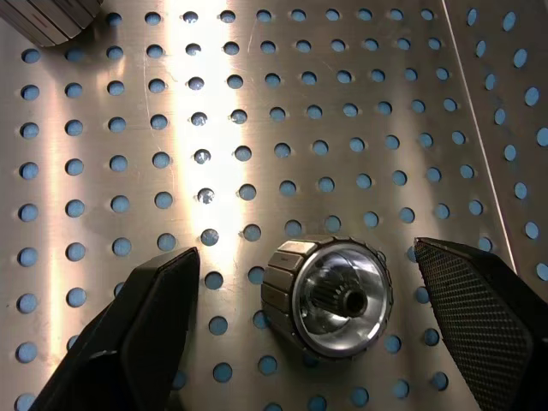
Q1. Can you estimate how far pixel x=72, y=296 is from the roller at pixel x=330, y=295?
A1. 8.0 centimeters.

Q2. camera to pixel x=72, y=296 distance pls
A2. 10.5 centimeters.

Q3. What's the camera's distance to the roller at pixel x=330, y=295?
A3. 8.8 centimeters.

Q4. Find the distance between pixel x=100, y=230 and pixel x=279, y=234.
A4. 6.0 centimeters.

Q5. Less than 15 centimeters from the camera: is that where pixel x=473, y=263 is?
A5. Yes.

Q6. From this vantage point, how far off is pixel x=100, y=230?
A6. 11.1 centimeters.

